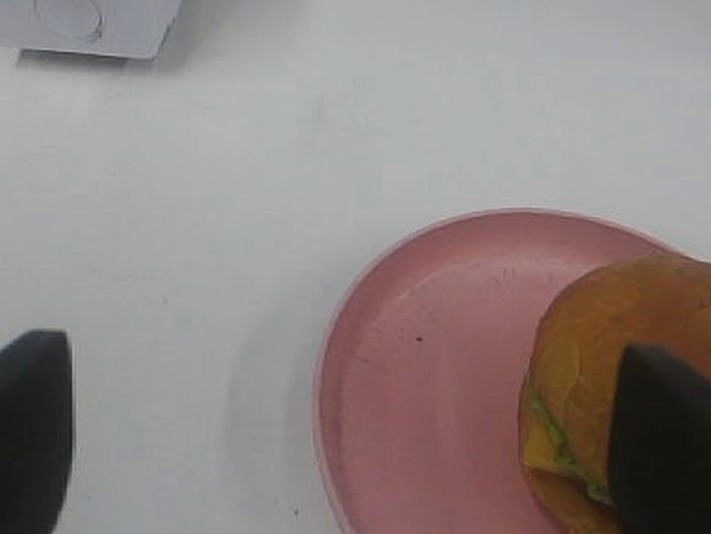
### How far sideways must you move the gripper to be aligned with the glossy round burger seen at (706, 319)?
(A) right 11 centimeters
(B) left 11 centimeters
(A) right 11 centimeters

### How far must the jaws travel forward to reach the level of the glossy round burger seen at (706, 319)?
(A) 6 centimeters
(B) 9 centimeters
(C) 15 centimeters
(C) 15 centimeters

